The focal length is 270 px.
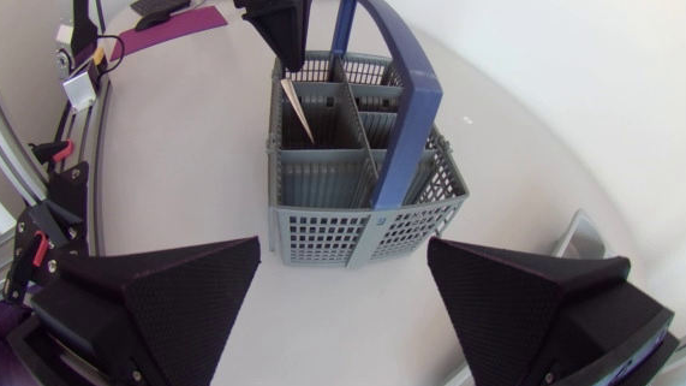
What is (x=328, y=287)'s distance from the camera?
0.857 ft

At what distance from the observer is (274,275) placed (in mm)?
259

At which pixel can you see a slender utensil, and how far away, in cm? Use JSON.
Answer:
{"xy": [298, 110], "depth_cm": 27.3}

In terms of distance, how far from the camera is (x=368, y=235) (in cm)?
21.0

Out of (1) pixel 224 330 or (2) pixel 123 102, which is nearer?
(1) pixel 224 330

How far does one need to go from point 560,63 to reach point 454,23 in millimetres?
341

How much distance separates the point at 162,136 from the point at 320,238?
0.31m

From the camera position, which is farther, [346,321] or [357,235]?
[346,321]

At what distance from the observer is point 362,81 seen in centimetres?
33.6

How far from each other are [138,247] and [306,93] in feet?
0.85

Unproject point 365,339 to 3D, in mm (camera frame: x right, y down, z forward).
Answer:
(21, 141, 235)

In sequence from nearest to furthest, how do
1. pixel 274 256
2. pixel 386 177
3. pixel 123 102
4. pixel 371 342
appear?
1. pixel 386 177
2. pixel 371 342
3. pixel 274 256
4. pixel 123 102

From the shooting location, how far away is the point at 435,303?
26.4 cm

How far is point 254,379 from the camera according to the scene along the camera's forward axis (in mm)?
195

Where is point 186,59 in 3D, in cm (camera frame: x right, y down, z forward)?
(-34.1, -28.2, 47.0)

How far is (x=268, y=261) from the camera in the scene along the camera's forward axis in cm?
26.7

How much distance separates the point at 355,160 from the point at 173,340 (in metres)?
0.18

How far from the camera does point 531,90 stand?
0.55 metres
